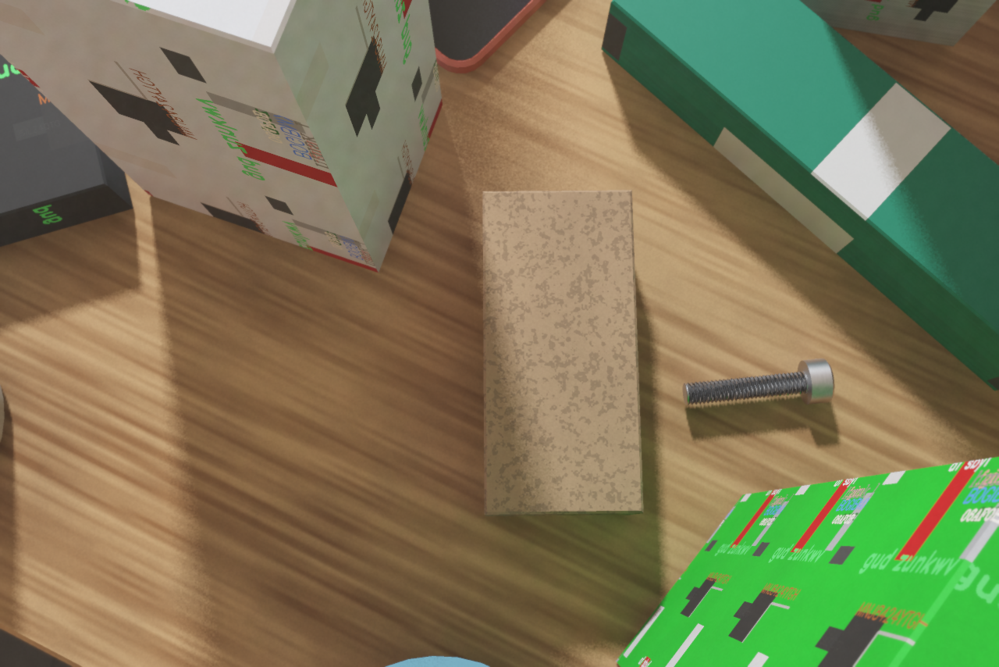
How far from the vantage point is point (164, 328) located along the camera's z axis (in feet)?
1.162

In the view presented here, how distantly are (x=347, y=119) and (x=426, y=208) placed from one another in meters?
0.107

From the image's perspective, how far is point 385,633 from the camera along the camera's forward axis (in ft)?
1.095

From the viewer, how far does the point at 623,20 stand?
0.343 meters

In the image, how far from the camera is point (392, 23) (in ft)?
0.878

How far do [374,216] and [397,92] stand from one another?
43mm

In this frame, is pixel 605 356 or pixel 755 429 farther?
pixel 755 429

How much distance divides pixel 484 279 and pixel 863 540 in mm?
158

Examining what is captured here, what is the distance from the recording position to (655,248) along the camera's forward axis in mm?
360

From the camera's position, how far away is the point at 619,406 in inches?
12.34

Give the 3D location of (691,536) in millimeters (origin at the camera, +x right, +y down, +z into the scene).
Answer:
(65, 69, 340)

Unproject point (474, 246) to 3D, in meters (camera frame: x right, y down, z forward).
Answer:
(-0.009, -0.031, 0.360)

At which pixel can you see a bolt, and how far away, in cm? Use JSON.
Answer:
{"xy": [801, 382], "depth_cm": 33.9}

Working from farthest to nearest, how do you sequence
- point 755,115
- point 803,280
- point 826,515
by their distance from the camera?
point 803,280 > point 755,115 > point 826,515

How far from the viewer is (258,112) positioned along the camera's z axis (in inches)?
9.05

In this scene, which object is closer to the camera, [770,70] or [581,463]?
[581,463]

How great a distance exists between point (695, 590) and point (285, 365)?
6.23 inches

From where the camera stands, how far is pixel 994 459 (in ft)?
0.547
